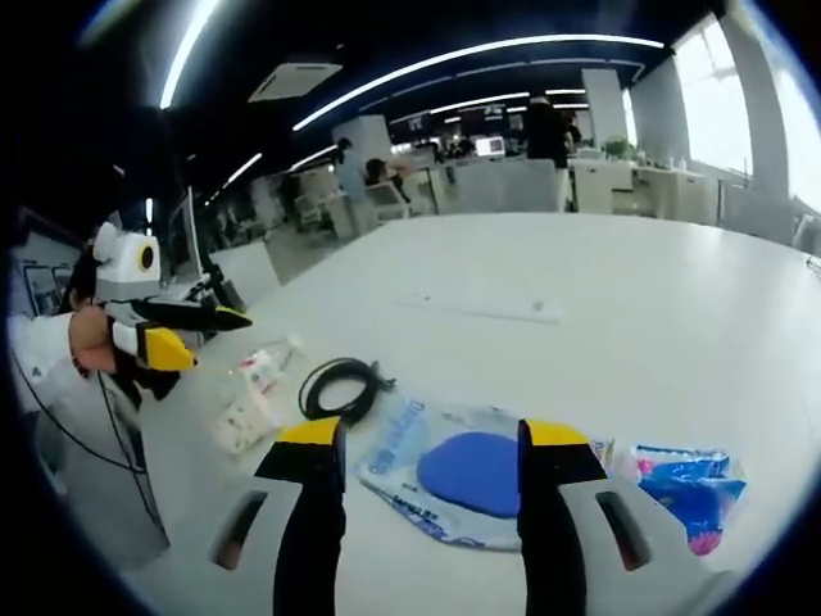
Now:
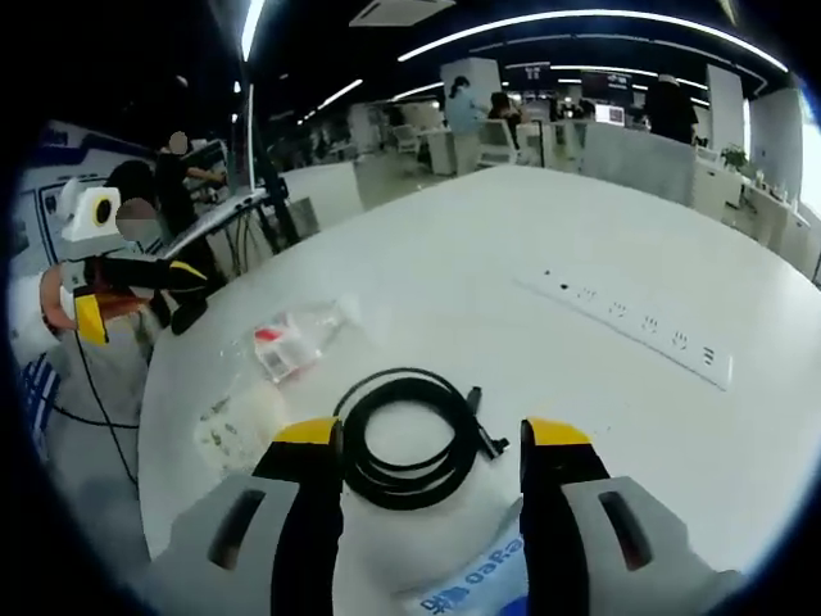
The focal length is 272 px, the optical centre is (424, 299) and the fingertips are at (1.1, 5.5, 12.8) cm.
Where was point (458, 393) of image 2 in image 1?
[380, 380]
